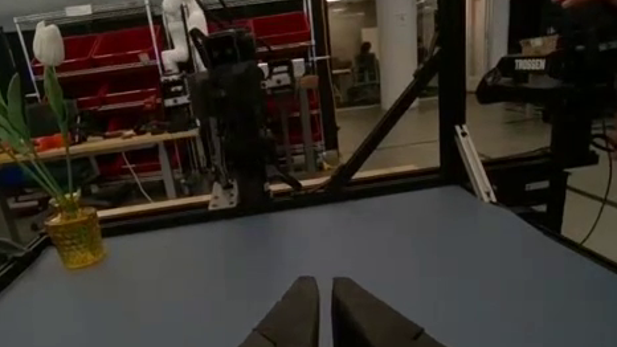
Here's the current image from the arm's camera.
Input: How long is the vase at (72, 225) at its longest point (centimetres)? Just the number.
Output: 9.4
